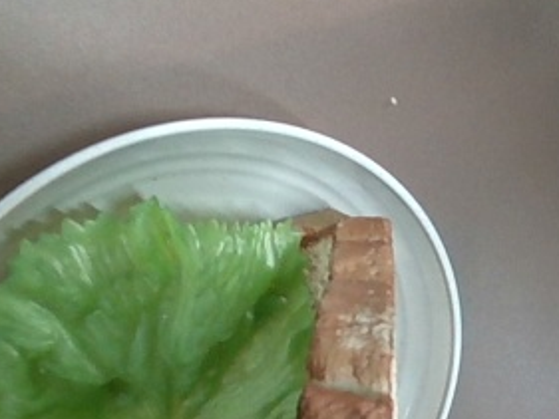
A string stretched from the point at (26,94) to the point at (438,16) would measure 14.5cm.
Of the point at (432,20) and the point at (510,223), the one sitting further away is the point at (510,223).
Taking depth into account, the point at (345,340) and the point at (510,223) are 19.9cm apart.
The camera's distance to the point at (345,340) comes out to 15.5cm.
